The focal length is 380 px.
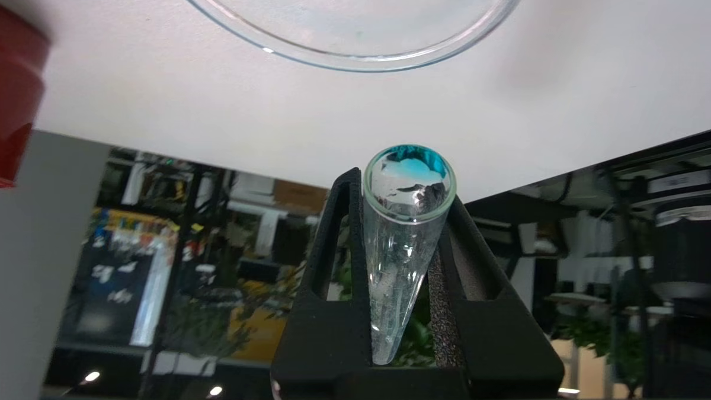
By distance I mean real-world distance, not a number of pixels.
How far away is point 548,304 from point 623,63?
3586mm

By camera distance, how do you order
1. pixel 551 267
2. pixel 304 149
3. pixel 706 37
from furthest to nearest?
pixel 551 267
pixel 304 149
pixel 706 37

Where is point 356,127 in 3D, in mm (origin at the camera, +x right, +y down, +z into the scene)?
(1, -54, 284)

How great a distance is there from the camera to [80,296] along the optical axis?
135.68 inches

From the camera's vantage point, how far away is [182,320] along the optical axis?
3.157m

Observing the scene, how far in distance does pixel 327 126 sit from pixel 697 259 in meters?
0.281

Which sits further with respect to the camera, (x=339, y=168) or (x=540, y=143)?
(x=339, y=168)

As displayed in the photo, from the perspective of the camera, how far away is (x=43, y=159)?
62.9 cm

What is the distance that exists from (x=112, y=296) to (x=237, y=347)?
1309 mm

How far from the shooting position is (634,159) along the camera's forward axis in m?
0.270

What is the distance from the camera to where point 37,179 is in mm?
621

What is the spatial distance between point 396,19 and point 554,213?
7.087ft

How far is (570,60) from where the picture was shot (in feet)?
0.541

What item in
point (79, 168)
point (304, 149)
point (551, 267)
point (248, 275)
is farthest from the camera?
point (551, 267)

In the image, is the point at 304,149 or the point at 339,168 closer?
the point at 304,149

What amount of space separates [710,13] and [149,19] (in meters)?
0.238

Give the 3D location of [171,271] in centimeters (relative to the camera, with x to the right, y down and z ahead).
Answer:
(-62.5, 24.2, 130.5)

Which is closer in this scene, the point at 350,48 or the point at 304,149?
the point at 350,48

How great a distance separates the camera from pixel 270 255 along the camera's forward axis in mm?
2908

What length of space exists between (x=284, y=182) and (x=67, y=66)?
90.90 inches

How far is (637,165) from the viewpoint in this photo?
0.276 m

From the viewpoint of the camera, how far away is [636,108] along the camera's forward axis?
7.59 inches

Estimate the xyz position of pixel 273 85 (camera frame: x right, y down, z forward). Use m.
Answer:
(-0.052, -0.073, 0.243)
